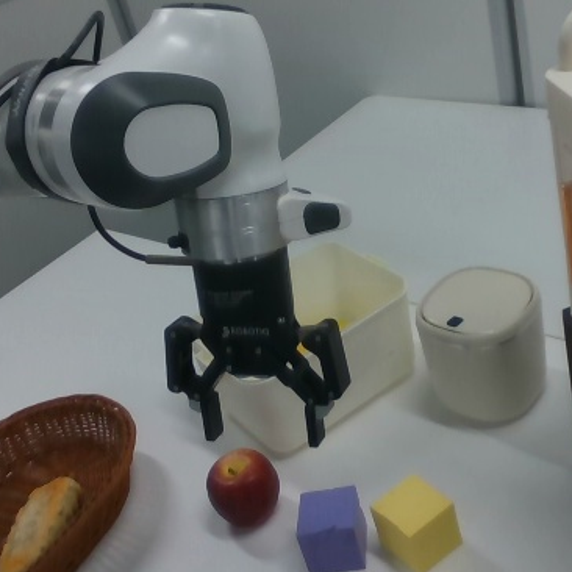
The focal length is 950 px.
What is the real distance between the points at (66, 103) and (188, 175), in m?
0.089
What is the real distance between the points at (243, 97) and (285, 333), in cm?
18.6
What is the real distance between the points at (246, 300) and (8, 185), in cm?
18.9
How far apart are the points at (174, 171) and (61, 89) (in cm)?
9.1
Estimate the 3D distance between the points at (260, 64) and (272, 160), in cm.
6.9
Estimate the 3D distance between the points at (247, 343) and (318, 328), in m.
0.060
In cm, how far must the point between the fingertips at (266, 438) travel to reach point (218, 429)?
4.4
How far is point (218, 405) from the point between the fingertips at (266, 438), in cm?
5.0
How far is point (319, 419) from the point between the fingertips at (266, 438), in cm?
5.8
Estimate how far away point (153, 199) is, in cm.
62.8
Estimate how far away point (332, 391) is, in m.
0.736
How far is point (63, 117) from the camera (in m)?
0.602
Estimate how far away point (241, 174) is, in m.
0.676
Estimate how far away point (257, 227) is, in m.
0.688
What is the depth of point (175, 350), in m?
0.769
